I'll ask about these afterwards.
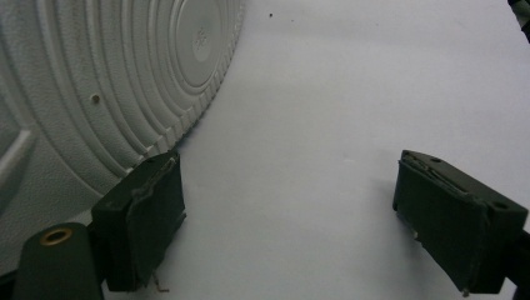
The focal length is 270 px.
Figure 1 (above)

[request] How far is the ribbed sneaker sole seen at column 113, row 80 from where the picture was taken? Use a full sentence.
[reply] Seen from the camera, the ribbed sneaker sole seen at column 113, row 80 lies at a depth of 0.071 meters.
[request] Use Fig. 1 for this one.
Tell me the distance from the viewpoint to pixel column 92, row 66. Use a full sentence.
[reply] Looking through the camera, pixel column 92, row 66 is about 0.065 meters away.
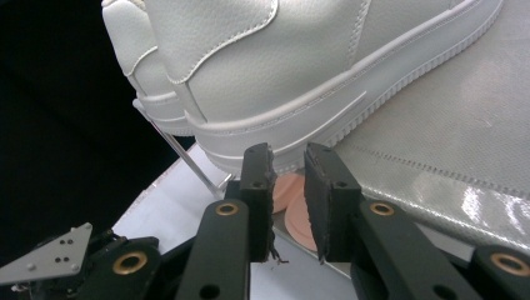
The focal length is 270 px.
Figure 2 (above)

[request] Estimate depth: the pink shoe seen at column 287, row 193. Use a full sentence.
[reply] From the lens, the pink shoe seen at column 287, row 193 is about 0.345 meters away.
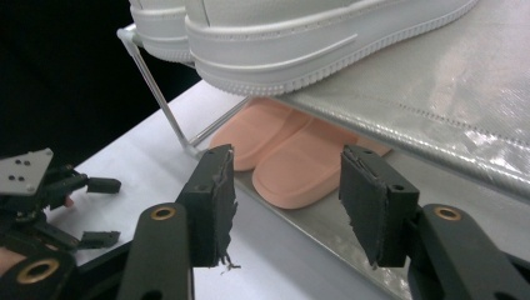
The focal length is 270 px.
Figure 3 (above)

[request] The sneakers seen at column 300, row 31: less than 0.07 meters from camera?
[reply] no
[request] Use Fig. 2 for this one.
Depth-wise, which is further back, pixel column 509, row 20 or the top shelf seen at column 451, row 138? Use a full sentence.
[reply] Between the top shelf seen at column 451, row 138 and pixel column 509, row 20, the one that lies farther from the camera is pixel column 509, row 20.
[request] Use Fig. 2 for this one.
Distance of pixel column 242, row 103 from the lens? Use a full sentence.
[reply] From the look of it, pixel column 242, row 103 is 0.127 meters from the camera.
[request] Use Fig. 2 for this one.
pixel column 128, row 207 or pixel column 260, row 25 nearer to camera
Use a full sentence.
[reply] Comparing pixel column 128, row 207 with pixel column 260, row 25, the nearer to the camera is pixel column 260, row 25.
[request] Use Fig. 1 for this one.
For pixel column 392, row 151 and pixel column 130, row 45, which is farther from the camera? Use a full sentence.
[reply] Of the two, pixel column 392, row 151 and pixel column 130, row 45, the farther is pixel column 392, row 151.
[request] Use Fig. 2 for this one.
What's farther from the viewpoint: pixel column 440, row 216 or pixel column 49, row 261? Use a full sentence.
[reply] Between pixel column 440, row 216 and pixel column 49, row 261, the more distant from the lens is pixel column 49, row 261.
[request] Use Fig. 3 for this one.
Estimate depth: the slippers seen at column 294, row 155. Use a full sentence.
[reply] From the look of it, the slippers seen at column 294, row 155 are 0.331 meters from the camera.
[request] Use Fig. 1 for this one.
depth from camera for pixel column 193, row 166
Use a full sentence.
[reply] The depth at pixel column 193, row 166 is 0.113 meters.
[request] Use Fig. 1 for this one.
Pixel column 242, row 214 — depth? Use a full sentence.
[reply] Pixel column 242, row 214 lies at roughly 0.104 meters from the camera.
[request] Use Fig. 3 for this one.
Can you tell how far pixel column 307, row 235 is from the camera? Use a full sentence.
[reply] From the lens, pixel column 307, row 235 is about 0.291 meters away.
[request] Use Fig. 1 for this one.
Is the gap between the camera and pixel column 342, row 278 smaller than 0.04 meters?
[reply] no
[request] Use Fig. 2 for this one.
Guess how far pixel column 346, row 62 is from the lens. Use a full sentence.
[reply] The range from the camera to pixel column 346, row 62 is 0.130 meters.
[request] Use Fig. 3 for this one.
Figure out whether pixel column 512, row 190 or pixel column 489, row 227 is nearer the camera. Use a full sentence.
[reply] Comparing pixel column 489, row 227 with pixel column 512, row 190, the nearer to the camera is pixel column 512, row 190.
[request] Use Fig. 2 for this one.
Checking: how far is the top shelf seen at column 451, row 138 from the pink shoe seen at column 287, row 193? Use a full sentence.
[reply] The pink shoe seen at column 287, row 193 lies at a distance from the top shelf seen at column 451, row 138 of about 0.232 meters.
